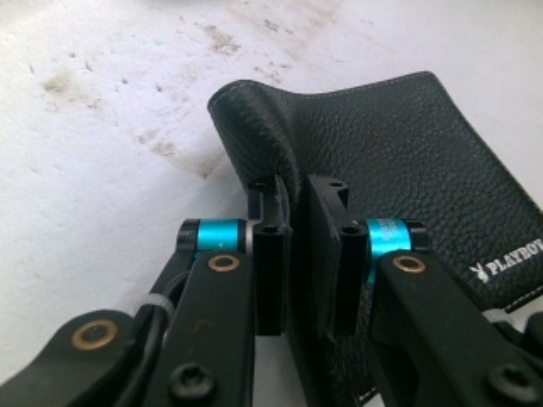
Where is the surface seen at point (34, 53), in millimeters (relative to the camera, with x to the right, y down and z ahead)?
(-97, -61, 147)

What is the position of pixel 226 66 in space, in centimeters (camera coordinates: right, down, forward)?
(-2.0, -6.2, 16.6)

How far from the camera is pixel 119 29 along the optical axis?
164mm

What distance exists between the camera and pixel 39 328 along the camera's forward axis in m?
0.099

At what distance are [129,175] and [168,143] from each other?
0.020 meters

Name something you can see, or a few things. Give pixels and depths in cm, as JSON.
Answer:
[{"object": "black leather wallet", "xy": [413, 178], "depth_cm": 13.7}]

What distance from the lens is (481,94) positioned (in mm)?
196

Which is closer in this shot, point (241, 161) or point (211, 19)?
point (241, 161)

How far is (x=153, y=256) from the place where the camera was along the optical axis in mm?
116

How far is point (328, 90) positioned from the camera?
172mm

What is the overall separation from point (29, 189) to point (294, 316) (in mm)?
95

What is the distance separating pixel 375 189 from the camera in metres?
0.129

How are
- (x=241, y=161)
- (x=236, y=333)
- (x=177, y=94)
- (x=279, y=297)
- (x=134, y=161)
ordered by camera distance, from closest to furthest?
(x=236, y=333)
(x=279, y=297)
(x=241, y=161)
(x=134, y=161)
(x=177, y=94)

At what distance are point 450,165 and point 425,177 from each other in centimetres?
1.6

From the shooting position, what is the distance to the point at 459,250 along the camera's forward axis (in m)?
0.119

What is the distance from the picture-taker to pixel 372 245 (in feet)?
0.271

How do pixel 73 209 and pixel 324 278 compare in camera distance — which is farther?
pixel 73 209
